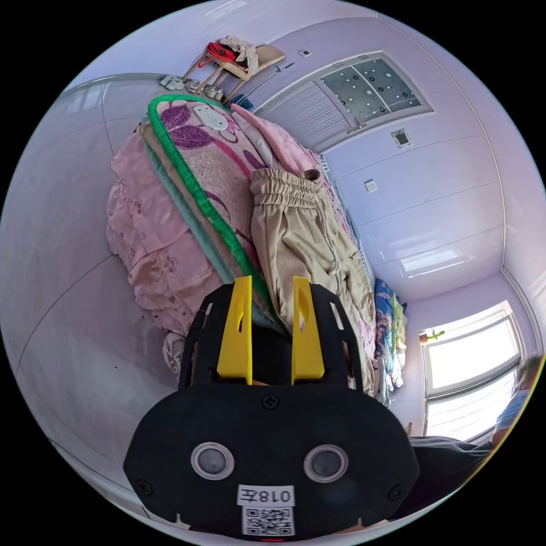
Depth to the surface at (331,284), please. That's 39.9 centimetres.
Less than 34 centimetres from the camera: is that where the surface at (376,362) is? Nope
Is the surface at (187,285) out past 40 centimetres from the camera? Nope
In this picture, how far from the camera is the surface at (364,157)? Looks like 112.7 centimetres.
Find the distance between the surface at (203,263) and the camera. Looks like 23.0 centimetres.
